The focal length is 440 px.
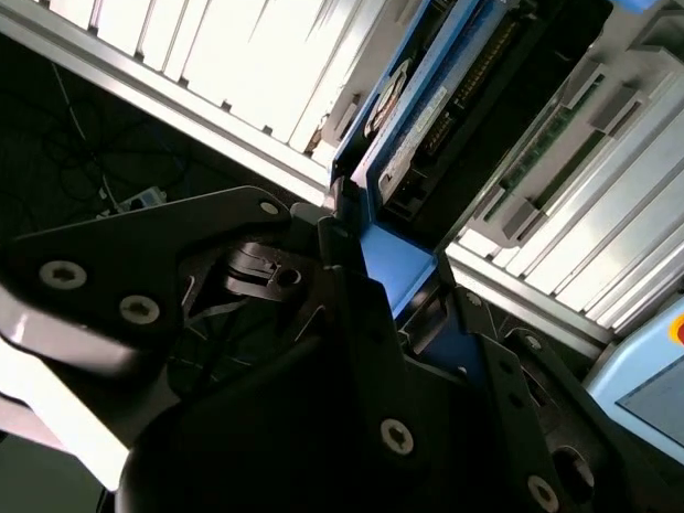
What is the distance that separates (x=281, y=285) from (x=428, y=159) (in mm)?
59

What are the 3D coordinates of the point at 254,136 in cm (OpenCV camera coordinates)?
(-7.7, -10.5, 38.2)

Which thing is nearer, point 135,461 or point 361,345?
point 135,461

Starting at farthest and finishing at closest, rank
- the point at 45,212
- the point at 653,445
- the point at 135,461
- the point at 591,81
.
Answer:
the point at 45,212, the point at 653,445, the point at 591,81, the point at 135,461

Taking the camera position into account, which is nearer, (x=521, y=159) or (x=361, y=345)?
(x=361, y=345)

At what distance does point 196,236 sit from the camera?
0.296ft

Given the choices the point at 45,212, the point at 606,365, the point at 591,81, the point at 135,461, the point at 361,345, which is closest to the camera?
the point at 135,461

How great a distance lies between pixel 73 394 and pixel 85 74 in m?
0.389

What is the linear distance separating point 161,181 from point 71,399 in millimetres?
1339

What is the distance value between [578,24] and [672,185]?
0.351m

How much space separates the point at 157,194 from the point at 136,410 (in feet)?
4.464

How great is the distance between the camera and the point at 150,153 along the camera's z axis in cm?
124.9

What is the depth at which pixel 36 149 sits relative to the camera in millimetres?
1260

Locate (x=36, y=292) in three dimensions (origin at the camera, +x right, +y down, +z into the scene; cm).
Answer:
(-4.5, 0.5, 6.3)

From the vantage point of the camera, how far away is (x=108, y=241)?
78 mm

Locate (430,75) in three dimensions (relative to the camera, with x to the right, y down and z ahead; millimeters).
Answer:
(28, -57, 137)

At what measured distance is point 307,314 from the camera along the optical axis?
10.1 cm

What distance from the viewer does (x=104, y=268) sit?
73 millimetres

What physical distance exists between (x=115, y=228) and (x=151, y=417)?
36mm

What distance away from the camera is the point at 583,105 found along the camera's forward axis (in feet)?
1.048

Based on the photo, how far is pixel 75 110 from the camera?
1208mm

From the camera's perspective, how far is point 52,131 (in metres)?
1.236

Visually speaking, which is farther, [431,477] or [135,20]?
[135,20]
